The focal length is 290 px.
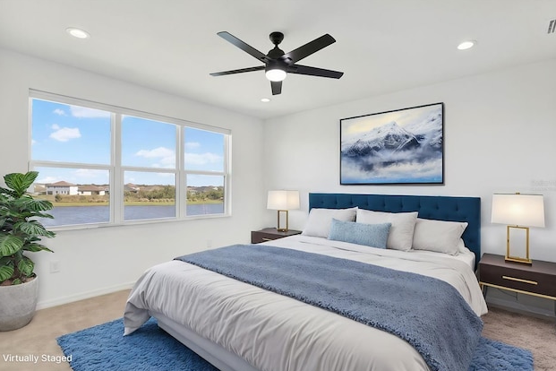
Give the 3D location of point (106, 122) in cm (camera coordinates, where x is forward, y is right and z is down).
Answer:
(350, -208, -77)

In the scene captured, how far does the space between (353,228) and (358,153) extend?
127 cm

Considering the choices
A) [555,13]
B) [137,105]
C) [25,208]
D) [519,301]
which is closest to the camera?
[555,13]

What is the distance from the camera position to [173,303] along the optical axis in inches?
82.5

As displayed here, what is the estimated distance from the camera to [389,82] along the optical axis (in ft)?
11.4

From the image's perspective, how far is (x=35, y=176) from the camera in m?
2.66

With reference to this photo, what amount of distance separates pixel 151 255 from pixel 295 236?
6.32 feet

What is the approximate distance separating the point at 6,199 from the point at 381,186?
4.02 m

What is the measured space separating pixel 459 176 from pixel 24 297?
14.8 ft

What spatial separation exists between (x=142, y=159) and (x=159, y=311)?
2.25 meters

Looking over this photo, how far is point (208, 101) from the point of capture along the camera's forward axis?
169 inches

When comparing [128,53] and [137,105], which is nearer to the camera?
[128,53]

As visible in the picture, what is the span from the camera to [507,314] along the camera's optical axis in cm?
291

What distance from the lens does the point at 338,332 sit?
1.37 meters

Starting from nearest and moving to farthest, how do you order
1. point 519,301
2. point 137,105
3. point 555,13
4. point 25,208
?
point 555,13 < point 25,208 < point 519,301 < point 137,105

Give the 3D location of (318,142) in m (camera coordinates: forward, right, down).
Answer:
(4.59, 0.64, -0.69)

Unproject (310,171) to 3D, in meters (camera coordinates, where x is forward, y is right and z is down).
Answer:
(4.69, 0.52, -0.23)

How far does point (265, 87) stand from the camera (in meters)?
3.64

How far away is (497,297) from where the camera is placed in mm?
3131

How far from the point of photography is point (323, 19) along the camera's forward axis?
2195 mm

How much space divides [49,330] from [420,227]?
3.68m

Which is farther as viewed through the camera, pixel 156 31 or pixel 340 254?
pixel 340 254

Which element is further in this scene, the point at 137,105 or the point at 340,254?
the point at 137,105
